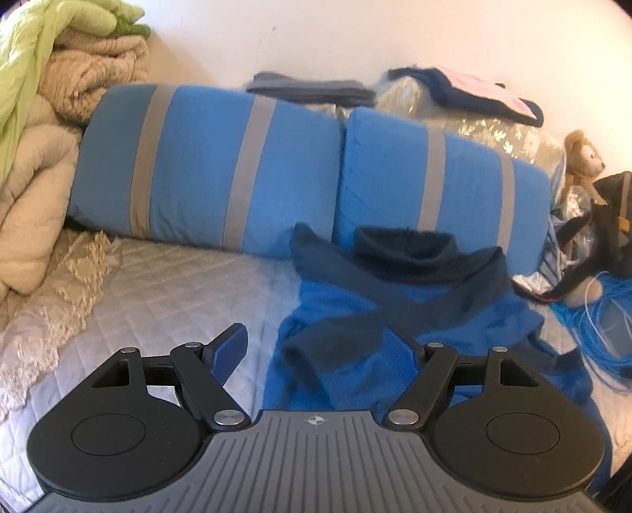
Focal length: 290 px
Input: Which is the more faraway one, the surface at (x=525, y=388) or the surface at (x=276, y=299)?
Output: Probably the surface at (x=276, y=299).
Input: Camera distance of the surface at (x=162, y=252)? No need to be exact.
Output: Around 522 millimeters.
Input: If you stretched a string from the surface at (x=197, y=102) straight to the surface at (x=510, y=232), how long would it be? No need to be exact.
Output: My estimate is 719 millimeters.
Input: In three-dimensional space, how far apart are the surface at (x=525, y=388) and the surface at (x=276, y=299)? No need to be exact.
Output: roughly 430 millimeters
Input: For this photo, is the surface at (x=510, y=232) or the surface at (x=420, y=298) closer to the camera?
Output: Going with the surface at (x=420, y=298).
Input: Guess how far the surface at (x=197, y=102) is from the lens. No need to be exact.
Output: I'd estimate 458 millimeters.
